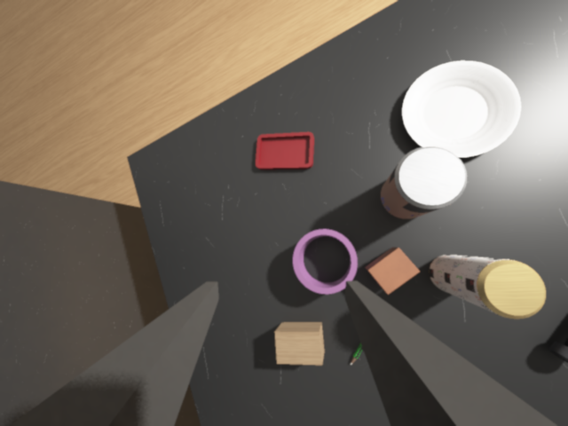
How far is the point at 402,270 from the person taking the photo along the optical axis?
0.318 meters

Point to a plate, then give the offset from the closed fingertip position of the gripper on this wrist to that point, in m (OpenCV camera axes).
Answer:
(461, 107), offset (0.278, -0.203, 0.244)

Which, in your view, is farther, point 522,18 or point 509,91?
point 522,18

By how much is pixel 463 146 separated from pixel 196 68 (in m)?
1.636

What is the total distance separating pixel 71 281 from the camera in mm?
494

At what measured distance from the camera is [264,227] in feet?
1.371

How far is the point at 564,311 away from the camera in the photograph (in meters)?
0.306

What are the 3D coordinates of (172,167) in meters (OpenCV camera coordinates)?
(-0.230, -0.094, 0.482)

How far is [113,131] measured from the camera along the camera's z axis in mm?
1590

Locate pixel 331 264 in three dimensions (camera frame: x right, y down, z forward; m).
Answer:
(0.078, 0.085, 0.382)

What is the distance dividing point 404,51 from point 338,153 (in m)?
0.207

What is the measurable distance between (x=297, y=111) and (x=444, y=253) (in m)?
0.338

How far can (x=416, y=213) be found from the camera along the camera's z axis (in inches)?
11.87

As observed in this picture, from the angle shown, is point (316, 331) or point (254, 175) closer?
point (316, 331)

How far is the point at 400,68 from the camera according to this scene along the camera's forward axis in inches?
15.70

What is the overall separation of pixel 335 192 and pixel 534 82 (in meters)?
0.333

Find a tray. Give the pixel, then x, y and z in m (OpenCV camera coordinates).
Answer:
[285,151], at (0.002, -0.112, 0.425)

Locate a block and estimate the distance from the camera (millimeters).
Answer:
(391,270), 321 millimeters

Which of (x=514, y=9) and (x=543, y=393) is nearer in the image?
(x=543, y=393)

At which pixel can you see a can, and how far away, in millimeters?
(423, 183), 265 millimeters

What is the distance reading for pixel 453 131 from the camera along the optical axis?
14.27 inches
